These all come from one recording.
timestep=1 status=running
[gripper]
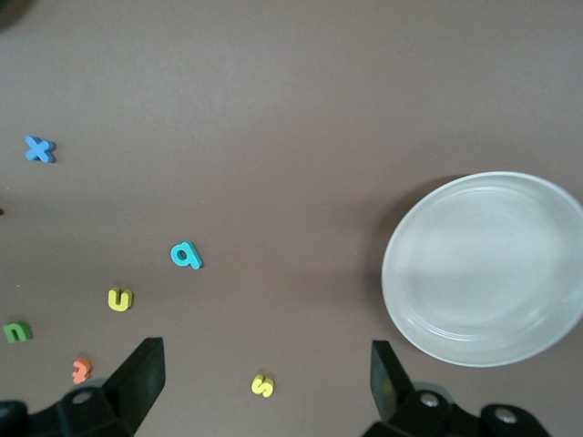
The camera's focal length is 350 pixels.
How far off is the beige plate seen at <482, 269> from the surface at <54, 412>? Somewhere around 36.3 cm.
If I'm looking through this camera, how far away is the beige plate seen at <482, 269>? Around 35.4 cm.
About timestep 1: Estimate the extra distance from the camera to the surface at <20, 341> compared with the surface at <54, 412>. Estimated 32.1 cm.
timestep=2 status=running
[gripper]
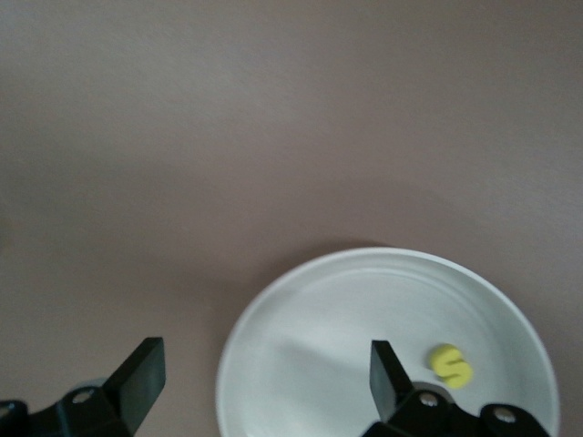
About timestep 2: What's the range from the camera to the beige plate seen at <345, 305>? About 22.6 cm.
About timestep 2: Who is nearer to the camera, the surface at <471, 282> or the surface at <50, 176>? Should be the surface at <471, 282>.
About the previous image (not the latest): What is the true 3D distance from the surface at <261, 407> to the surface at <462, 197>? That's roughly 32.7 cm.
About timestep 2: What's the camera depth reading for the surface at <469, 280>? It's about 20.2 cm away.
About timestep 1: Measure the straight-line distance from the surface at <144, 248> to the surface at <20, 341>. About 20.9 cm, straight-line.
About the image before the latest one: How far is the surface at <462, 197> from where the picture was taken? The surface at <462, 197> sits about 33.7 cm away.
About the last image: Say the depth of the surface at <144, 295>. Approximately 24.5 cm.
